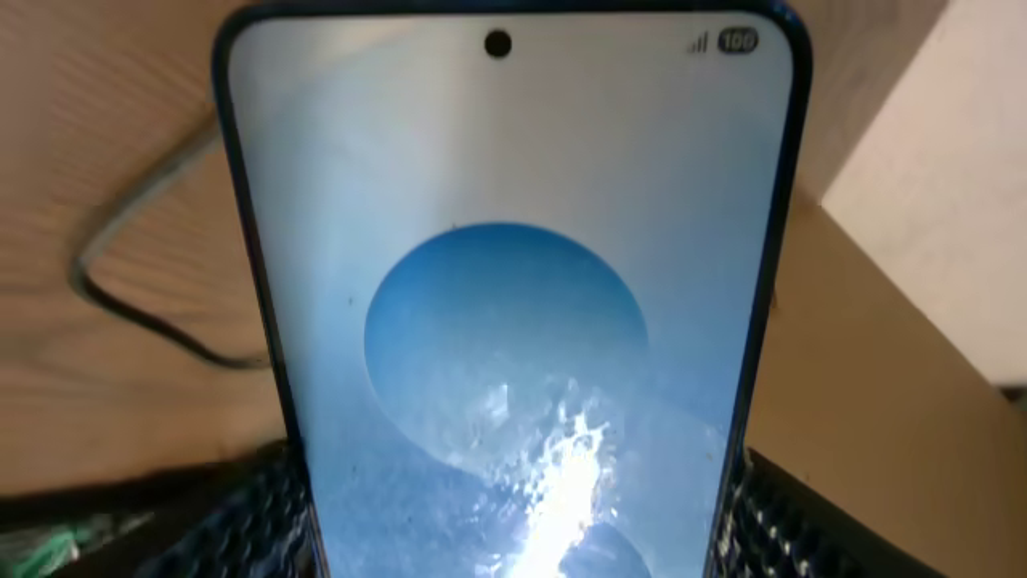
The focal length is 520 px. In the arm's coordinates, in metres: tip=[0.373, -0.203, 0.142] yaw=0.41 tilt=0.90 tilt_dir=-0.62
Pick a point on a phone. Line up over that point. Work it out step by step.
Phone: at (511, 161)
Where the gripper would land: (512, 474)
Gap right in the image ≈ 0.021 m
Gap up in the image ≈ 0.039 m
Image right, in the arm's axes = (cos(yaw), sin(yaw)) = (cos(0.41), sin(0.41)) = (0.917, 0.399)
Image up, in the arm's axes = (-sin(yaw), cos(yaw)) = (-0.399, 0.917)
Move = gap right · image right + gap up · image up = 0.021 · (0.917, 0.399) + 0.039 · (-0.399, 0.917) = (0.004, 0.044) m
Goal = tip + move = (0.373, -0.203) + (0.004, 0.044) = (0.377, -0.159) m
Length of the move = √(0.004² + 0.044²) = 0.044 m
Lined up already (within 0.02 m)? 0.044 ≥ 0.02, so no
